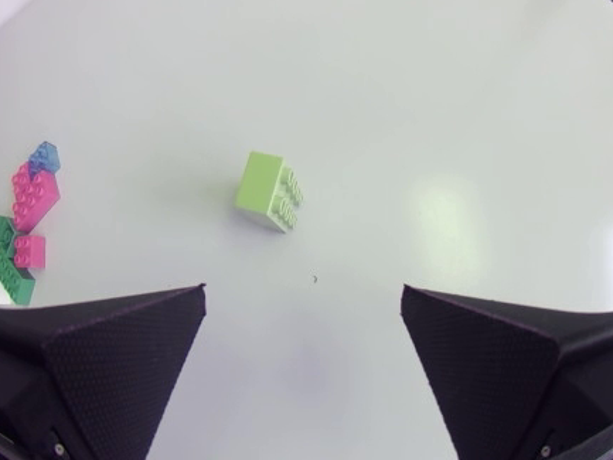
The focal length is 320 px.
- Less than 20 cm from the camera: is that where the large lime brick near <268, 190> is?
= yes
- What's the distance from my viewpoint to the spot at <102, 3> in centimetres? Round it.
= 30
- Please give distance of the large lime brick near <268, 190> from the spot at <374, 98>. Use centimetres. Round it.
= 13
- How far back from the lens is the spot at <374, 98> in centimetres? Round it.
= 23
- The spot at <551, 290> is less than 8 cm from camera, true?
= no
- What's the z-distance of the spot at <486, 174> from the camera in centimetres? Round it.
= 21
